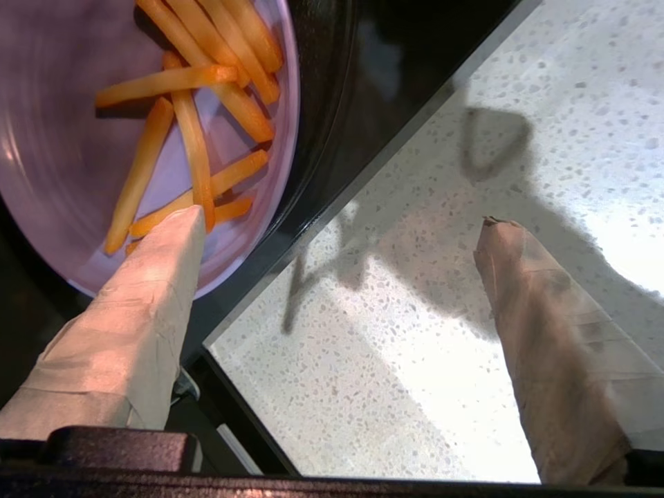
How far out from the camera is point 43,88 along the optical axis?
0.232m

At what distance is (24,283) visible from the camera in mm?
274

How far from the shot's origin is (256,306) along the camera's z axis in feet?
0.949

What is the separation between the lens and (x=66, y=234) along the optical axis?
0.242 meters

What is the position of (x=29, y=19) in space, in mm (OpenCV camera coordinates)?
(-155, -118, 216)

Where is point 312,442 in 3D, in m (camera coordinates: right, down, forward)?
(-0.014, 0.129, 0.294)

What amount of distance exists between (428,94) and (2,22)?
0.215 m

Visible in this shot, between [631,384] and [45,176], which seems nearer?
[631,384]

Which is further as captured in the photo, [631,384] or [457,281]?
[457,281]

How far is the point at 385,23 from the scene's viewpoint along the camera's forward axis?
7.26 inches

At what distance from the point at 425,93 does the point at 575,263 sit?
0.109 meters

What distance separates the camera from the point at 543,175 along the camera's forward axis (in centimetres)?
21.5

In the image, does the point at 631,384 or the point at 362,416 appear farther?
the point at 362,416

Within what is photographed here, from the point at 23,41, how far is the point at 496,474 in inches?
13.67

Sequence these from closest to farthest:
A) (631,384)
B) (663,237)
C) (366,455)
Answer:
(631,384) < (663,237) < (366,455)

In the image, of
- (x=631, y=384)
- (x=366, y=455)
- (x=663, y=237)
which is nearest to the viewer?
(x=631, y=384)

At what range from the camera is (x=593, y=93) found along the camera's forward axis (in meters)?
0.202

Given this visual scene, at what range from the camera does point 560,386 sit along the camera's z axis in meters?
0.091

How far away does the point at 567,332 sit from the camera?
9.3 centimetres

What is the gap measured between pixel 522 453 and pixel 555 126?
0.171m

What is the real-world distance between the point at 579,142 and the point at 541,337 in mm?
143

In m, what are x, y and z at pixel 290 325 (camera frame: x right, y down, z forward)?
(-0.027, 0.048, 0.281)

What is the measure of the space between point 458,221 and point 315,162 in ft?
0.266
